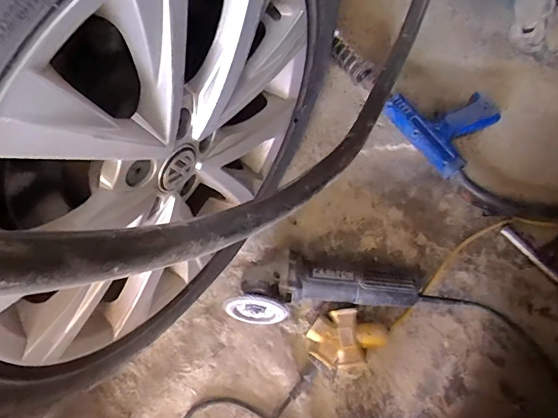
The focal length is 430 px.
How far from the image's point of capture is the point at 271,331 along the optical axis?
25.71 inches

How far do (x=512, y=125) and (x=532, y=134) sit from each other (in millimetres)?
38

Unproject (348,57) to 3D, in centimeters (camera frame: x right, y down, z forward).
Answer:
(12.7, -27.8, 77.8)

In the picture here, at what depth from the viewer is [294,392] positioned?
619 millimetres

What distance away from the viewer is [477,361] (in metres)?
0.638

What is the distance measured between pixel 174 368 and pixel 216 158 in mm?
351

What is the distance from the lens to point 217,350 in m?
0.649

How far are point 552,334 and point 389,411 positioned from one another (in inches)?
10.93

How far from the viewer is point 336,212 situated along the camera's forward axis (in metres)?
0.721

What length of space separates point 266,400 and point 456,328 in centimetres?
30.8

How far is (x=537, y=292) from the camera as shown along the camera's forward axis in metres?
0.661

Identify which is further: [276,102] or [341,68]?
[341,68]

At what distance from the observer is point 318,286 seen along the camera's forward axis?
628mm

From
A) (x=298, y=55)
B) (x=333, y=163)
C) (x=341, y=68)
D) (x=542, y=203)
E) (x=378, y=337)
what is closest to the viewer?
(x=333, y=163)

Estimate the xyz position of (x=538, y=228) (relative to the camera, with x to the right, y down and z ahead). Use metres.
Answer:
(0.421, 0.031, 0.689)

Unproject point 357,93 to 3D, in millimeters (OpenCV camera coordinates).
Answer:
(145, -213, 785)

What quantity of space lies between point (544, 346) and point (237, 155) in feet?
1.775

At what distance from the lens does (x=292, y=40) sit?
18.41 inches

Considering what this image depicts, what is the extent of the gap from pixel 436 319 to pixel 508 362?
0.381 ft

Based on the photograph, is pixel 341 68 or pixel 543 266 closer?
pixel 543 266

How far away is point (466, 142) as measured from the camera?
74.3 cm

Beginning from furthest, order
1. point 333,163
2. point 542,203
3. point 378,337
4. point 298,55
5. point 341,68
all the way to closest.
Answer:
point 341,68 → point 542,203 → point 378,337 → point 298,55 → point 333,163

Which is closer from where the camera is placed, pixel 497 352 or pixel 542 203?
pixel 497 352
